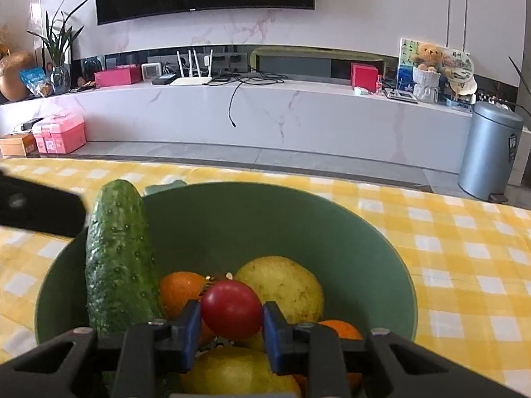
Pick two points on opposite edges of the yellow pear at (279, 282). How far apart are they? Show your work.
True size ~ 5.3 cm
Edge pixels: (251, 261), (322, 314)
Size in the image = sqrt((322 - 251)**2 + (314 - 261)**2) = 89 px
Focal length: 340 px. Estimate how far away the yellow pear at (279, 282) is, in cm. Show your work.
Distance = focal length * true size / size in the image = 340 * 5.3 / 89 = 20.2 cm
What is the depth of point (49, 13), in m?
1.685
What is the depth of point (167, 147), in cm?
168.3
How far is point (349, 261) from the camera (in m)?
0.209
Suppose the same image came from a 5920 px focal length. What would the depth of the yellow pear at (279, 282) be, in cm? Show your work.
Distance = focal length * true size / size in the image = 5920 * 5.3 / 89 = 352.5 cm
